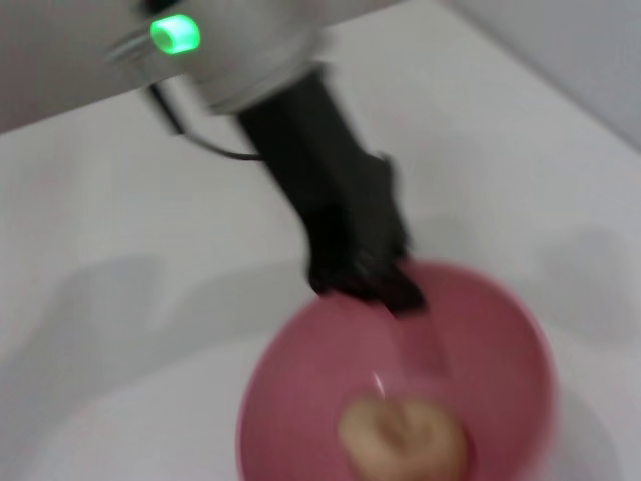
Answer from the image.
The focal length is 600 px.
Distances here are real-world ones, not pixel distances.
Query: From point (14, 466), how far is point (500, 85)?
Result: Approximately 18.5in.
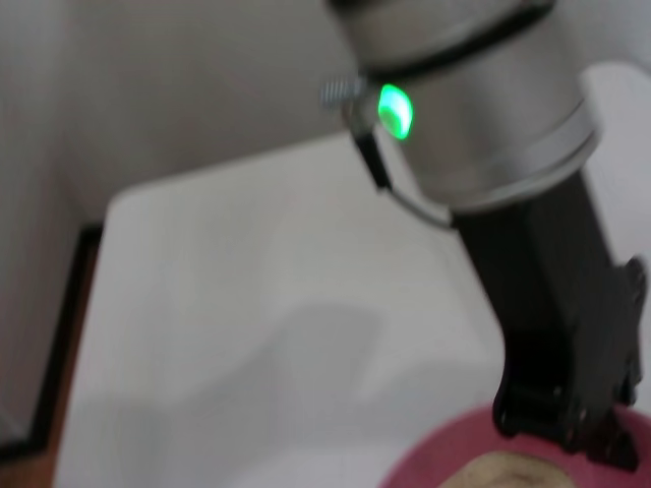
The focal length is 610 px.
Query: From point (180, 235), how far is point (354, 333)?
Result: Approximately 8.8in.
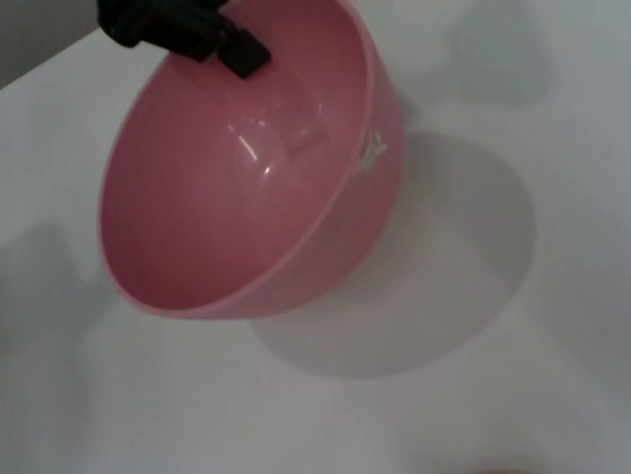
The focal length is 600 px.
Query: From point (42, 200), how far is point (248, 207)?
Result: Approximately 7.4in.
